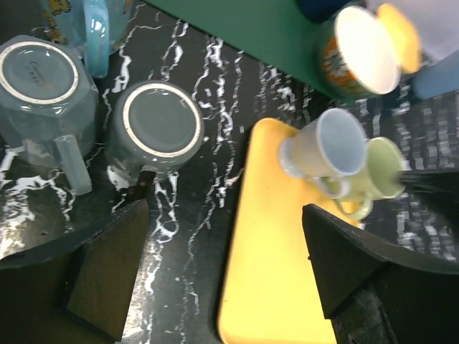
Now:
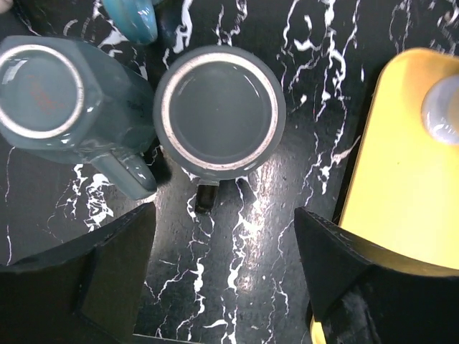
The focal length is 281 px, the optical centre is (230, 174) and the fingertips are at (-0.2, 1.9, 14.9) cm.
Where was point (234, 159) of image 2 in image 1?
[172, 150]
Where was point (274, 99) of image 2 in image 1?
[198, 118]
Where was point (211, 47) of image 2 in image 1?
[159, 81]
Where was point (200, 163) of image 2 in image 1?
[148, 150]
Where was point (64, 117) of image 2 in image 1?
[59, 93]
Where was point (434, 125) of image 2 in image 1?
[285, 166]
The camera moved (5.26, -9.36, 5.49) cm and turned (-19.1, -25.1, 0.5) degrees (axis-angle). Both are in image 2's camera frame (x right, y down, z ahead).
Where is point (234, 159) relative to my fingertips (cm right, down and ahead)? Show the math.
In image 1: (172, 150)
Lens distortion: small
With the camera's turn undone = (172, 150) rotated by (19.1, 25.1, -0.5) degrees = (298, 47)
Parallax in y = 47 - 159 = -112 px
Pixels from centre = 47 - 174 = -127 px
Depth = (focal length · move down - pixels from centre · move ahead) / parallax = (281 · (-9.36) - (-127) · 5.49) / (-112) = (-2630.16 - (-697.23)) / (-112) = -1932.93 / (-112) = 17.3 cm
Right of the camera = (x - centre x) · depth / focal length = (234 - 230) · 17.3 / 281 = 0.2 cm
Down from the camera = (y - centre y) · depth / focal length = (159 - 174) · 17.3 / 281 = -0.9 cm
From the fingertips = (right, down, depth) - fingertips = (0.2, -0.9, 17.3) - (-0.2, 1.9, 14.9) = (0.4, -2.8, 2.4) cm
Is that point where the fingertips would close? no
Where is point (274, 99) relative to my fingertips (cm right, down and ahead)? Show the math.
In image 1: (198, 118)
Lens distortion: small
With the camera's turn undone = (198, 118) rotated by (19.1, 25.1, -0.5) degrees = (329, 1)
Parallax in y = 1 - 99 = -98 px
Pixels from centre = 1 - 174 = -173 px
Depth = (focal length · move down - pixels from centre · move ahead) / parallax = (281 · (-9.36) - (-173) · 5.49) / (-98) = (-2630.16 - (-949.77)) / (-98) = -1680.39 / (-98) = 17.1 cm
Right of the camera = (x - centre x) · depth / focal length = (274 - 230) · 17.1 / 281 = 2.7 cm
Down from the camera = (y - centre y) · depth / focal length = (99 - 174) · 17.1 / 281 = -4.6 cm
From the fingertips = (right, down, depth) - fingertips = (2.7, -4.6, 17.1) - (-0.2, 1.9, 14.9) = (2.9, -6.5, 2.2) cm
Is that point where the fingertips would close? no
